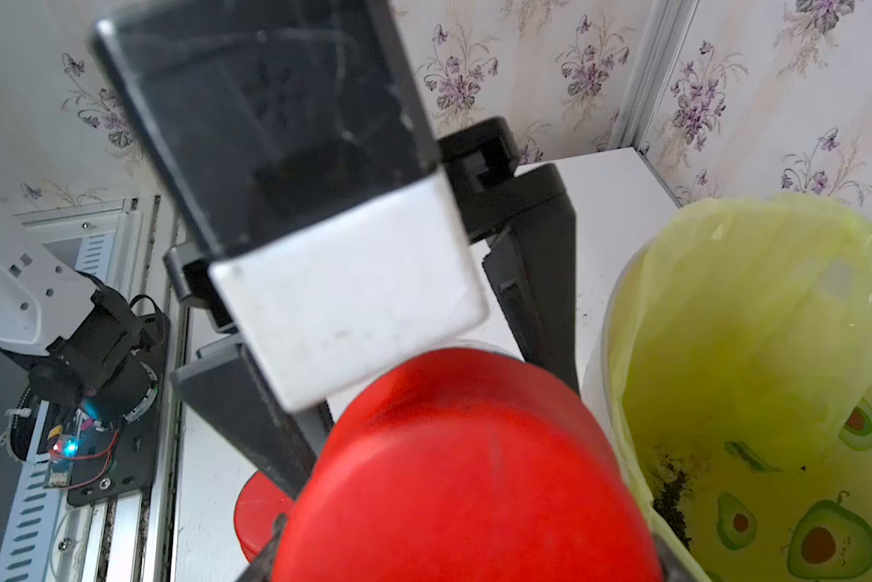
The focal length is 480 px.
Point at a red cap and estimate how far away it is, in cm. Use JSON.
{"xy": [470, 578], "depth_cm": 7.3}
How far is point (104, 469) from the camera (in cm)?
45.9
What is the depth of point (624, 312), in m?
0.244
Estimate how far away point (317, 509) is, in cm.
7.4
